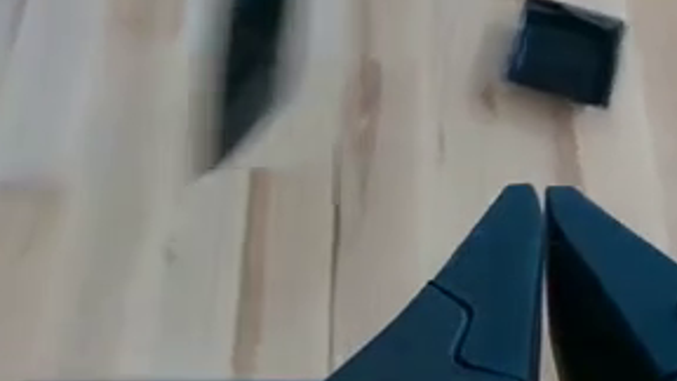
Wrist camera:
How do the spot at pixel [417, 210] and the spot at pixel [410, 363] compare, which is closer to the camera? The spot at pixel [410, 363] is closer.
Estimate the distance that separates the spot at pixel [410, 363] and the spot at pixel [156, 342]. approx 13.4 inches
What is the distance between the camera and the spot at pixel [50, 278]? The camera is 15.7 inches from the spot at pixel [50, 278].
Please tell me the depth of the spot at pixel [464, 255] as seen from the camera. 3.2 inches or so.
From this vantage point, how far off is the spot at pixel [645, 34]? About 17.2 inches.
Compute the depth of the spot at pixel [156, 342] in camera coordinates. About 15.2 inches from the camera.
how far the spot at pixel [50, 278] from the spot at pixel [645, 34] That's roughly 13.6 inches.
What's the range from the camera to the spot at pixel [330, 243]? It's about 15.7 inches away.
